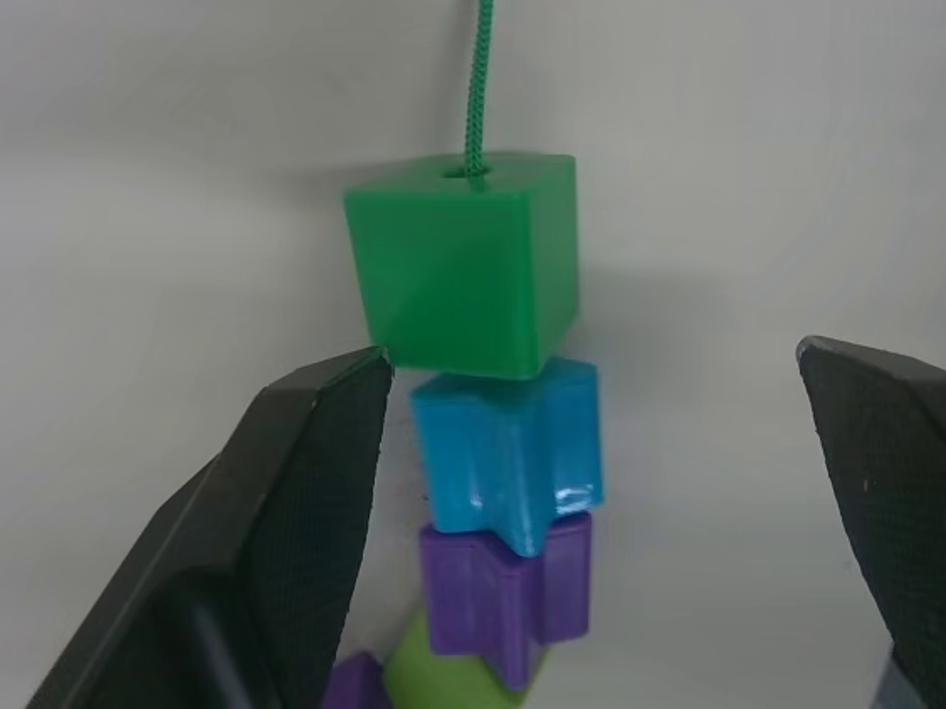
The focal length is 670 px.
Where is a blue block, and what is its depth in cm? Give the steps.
Position in the image: (508, 452)
Opposite edges: (426, 475), (599, 450)
Apparent size = sqrt((599 - 426)^2 + (475 - 450)^2) = 175 px
Real size: about 3.3 cm
Distance = focal length * real size / apparent size = 670 * 3.3 / 175 = 12.6 cm
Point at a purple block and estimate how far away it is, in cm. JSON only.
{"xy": [504, 603], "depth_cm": 12.5}
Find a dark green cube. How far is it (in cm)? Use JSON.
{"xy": [466, 259], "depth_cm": 9.4}
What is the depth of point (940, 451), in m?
0.068
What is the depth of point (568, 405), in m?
0.120
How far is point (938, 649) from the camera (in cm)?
6.9
